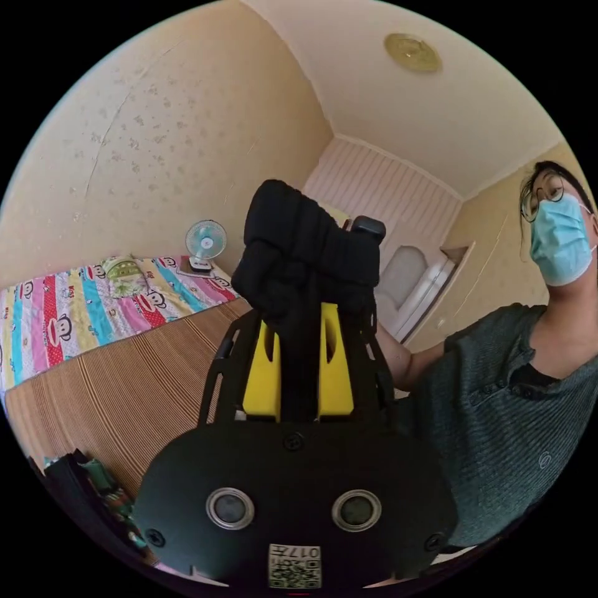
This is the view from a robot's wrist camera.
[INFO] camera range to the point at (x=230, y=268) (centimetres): 232.3
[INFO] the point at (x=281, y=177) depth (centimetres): 207.3
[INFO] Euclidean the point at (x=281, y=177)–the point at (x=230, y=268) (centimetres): 148.8
